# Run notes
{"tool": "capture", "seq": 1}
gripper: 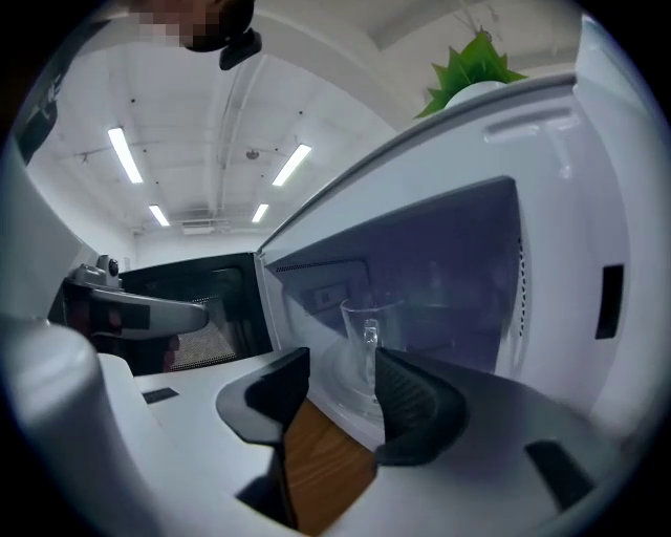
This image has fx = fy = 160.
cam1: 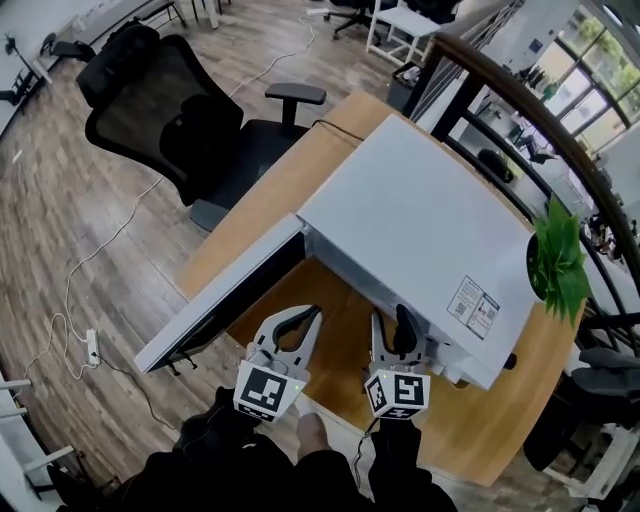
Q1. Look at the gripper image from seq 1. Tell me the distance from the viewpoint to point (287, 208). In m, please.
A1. 5.58 m from the camera.

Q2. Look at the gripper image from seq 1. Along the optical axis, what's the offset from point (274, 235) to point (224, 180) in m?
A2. Roughly 2.92 m.

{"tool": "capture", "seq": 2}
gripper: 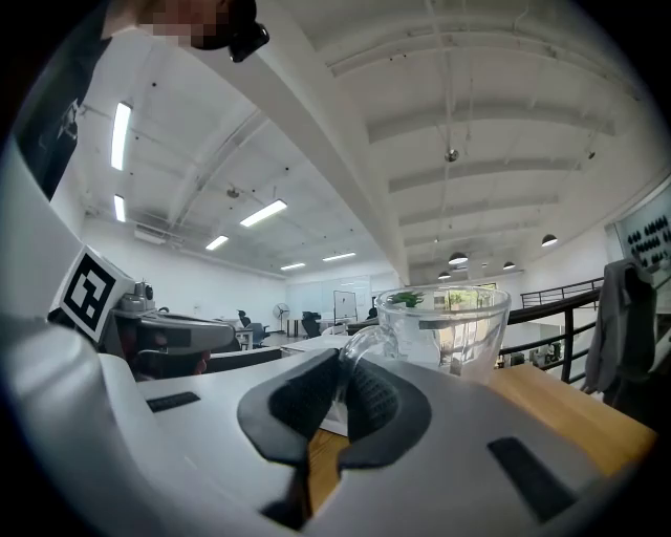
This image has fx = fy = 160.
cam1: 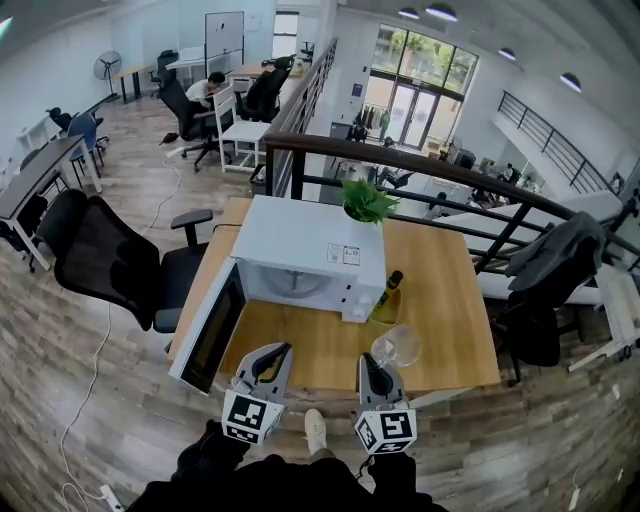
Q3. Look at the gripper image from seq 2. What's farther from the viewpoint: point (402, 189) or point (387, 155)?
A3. Point (402, 189) lies farther out.

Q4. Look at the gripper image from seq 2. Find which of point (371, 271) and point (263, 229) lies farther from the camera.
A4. The farther one is point (371, 271).

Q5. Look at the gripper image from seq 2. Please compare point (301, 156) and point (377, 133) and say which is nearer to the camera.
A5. Point (377, 133), I think.

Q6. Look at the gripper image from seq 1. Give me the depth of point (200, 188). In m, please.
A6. I'd estimate 3.04 m.

